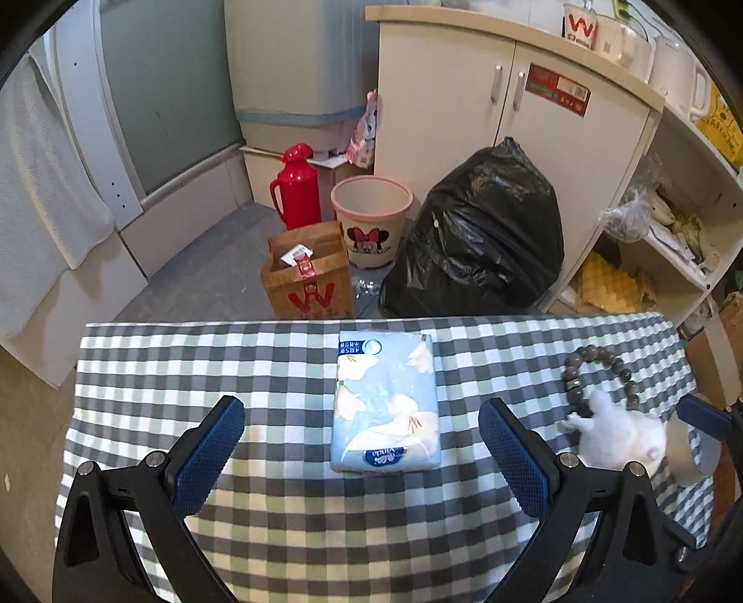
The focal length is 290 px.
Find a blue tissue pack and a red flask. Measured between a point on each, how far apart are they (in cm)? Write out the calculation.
Blue tissue pack: at (385, 409), depth ≈ 13.2 cm
Red flask: at (297, 178), depth ≈ 73.4 cm
Gap in the image plane ≈ 48.0 cm
Depth gap = 73.4 − 13.2 = 60.2 cm
Distance = √(gap in the image plane² + depth gap²) = √(48.0² + 60.2²) = 77.0 cm
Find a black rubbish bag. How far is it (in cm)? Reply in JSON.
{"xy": [483, 246], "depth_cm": 60.4}
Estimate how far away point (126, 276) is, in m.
0.789
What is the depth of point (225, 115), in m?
0.813
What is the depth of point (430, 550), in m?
0.105
